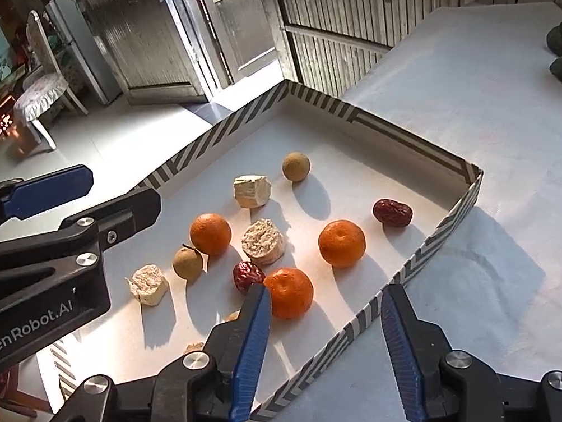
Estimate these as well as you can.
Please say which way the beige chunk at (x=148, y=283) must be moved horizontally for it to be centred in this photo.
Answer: right
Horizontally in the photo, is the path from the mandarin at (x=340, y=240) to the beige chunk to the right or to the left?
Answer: left
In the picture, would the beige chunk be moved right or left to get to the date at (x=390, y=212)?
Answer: right
